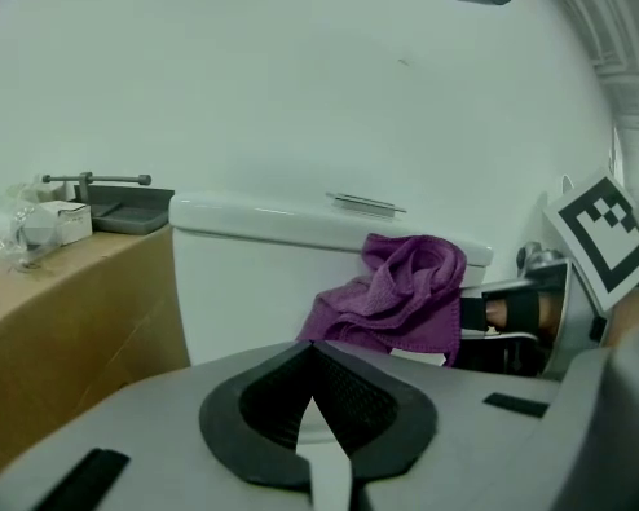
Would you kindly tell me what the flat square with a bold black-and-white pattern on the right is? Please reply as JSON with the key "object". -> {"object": "fiducial marker"}
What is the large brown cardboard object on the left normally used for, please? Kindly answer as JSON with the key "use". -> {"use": "packing, storing or shipping items"}
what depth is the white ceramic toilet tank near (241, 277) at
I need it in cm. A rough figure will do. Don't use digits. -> Fifteen centimetres.
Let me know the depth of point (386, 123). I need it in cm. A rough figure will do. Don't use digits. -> Thirty-two centimetres.
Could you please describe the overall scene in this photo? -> A gripper with dark, textured jaws points toward a white toilet tank with a crumpled purple cloth draped over it. To the left is a cardboard box holding a grey tray and a small white box, and to the right are a black-and-white square marker and a shiny surface with a reflection. The wall behind is plain and pale.
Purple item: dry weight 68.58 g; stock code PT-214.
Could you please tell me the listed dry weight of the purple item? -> 68.58 g
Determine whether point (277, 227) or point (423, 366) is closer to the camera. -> Point (423, 366).
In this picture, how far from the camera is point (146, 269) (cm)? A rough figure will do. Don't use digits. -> Twenty-two centimetres.
